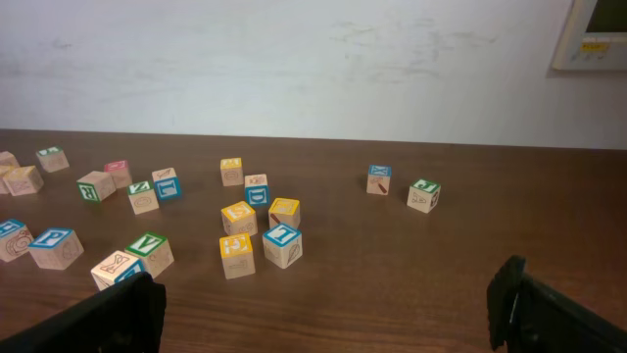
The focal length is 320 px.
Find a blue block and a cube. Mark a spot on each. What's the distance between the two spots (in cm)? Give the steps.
Blue block: at (258, 192), depth ≈ 42.2 cm
Cube: at (236, 246), depth ≈ 31.7 cm
Gap across the image ≈ 4.8 cm
Depth gap = 42.2 - 31.7 = 10.5 cm
Distance = sqrt(gap across the image^2 + depth gap^2) = sqrt(4.8^2 + 10.5^2) = 11.5 cm
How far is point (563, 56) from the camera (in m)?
0.497
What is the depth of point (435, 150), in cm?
58.2
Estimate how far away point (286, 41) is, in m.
0.549
